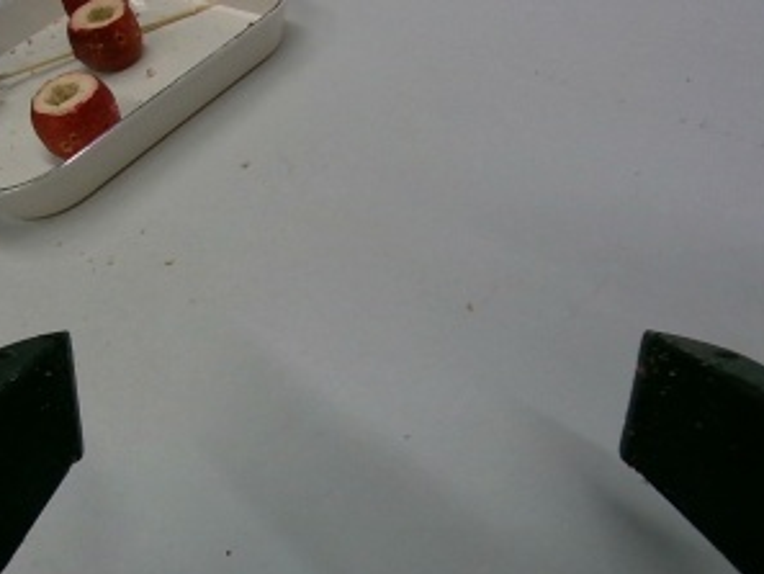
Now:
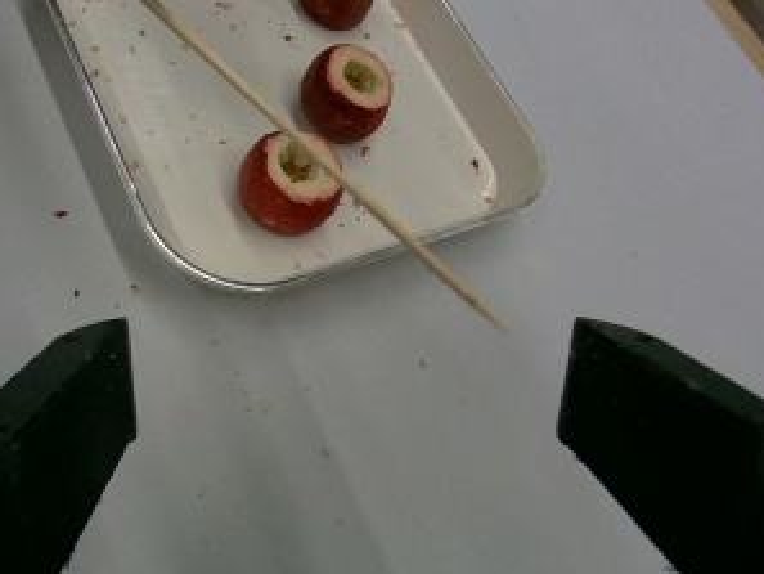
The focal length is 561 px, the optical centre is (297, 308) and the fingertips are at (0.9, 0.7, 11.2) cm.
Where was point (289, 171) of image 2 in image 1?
[55, 102]
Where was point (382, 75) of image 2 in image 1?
[116, 4]
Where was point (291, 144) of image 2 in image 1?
[55, 86]
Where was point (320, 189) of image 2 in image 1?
[80, 96]
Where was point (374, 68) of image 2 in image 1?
[111, 4]
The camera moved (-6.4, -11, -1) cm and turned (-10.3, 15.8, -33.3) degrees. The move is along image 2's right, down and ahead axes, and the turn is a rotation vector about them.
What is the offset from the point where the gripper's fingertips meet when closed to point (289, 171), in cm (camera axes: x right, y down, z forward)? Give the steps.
In image 1: (55, 102)
Lens distortion: small
Corrected for the turn = (55, 102) rotated by (10.3, -15.8, 33.3) degrees = (50, -242)
Parallax in y = -242 - 171 = -413 px
Pixels from centre = -242 - 308 = -550 px
Depth = (focal length * move down - pixels from centre * move ahead) / parallax = (561 * (-11) - (-550) * (-1)) / (-413) = (-6171 - 550) / (-413) = -6721 / (-413) = 16.3 cm
Right of the camera = (x - centre x) * depth / focal length = (289 - 297) * 16.3 / 561 = -0.2 cm
Down from the camera = (y - centre y) * depth / focal length = (171 - 308) * 16.3 / 561 = -4.0 cm
Offset = (right, down, depth) - fingertips = (-0.2, -4.0, 16.3) - (0.9, 0.7, 11.2) = (-1.1, -4.7, 5.1) cm
Between the fingers? no
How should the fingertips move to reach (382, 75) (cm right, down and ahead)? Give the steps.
In image 1: (116, 4)
Lens distortion: small
Corrected for the turn = (116, 4) rotated by (10.3, -15.8, 33.3) degrees = (186, -291)
Parallax in y = -291 - 75 = -366 px
Pixels from centre = -291 - 308 = -599 px
Depth = (focal length * move down - pixels from centre * move ahead) / parallax = (561 * (-11) - (-599) * (-1)) / (-366) = (-6171 - 599) / (-366) = -6770 / (-366) = 18.5 cm
Right of the camera = (x - centre x) * depth / focal length = (382 - 297) * 18.5 / 561 = 2.8 cm
Down from the camera = (y - centre y) * depth / focal length = (75 - 308) * 18.5 / 561 = -7.7 cm
Offset = (right, down, depth) - fingertips = (2.8, -7.7, 18.5) - (0.9, 0.7, 11.2) = (1.9, -8.4, 7.3) cm
Between the fingers? no
